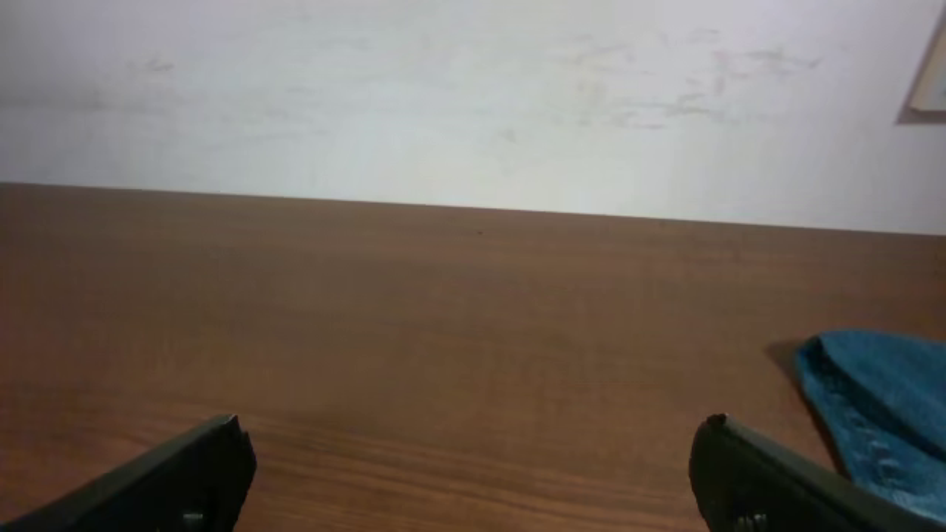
**Question:** Does the garment at x=872, y=374 lie left or right of the jaws? Use a full sentence.
**Answer:** In the photo, the garment at x=872, y=374 is found to the right of the gripper.

**Question:** What is the depth gap between the gripper fingertips and the garment at x=872, y=374, along the approach direction only (cm)? Round it. Use a full sentence.
**Answer:** To be level with the garment at x=872, y=374, the gripper must still advance 18cm.

